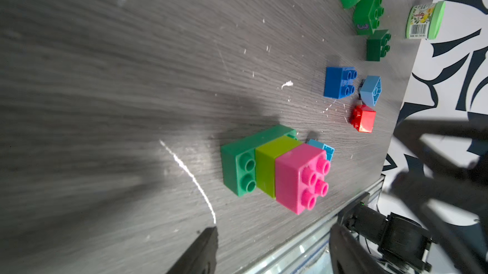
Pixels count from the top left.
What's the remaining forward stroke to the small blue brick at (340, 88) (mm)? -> 141mm.
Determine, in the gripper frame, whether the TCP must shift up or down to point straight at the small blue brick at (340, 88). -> Up.
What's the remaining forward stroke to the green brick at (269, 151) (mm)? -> 46mm.
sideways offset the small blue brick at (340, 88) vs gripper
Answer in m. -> Right by 0.075m.
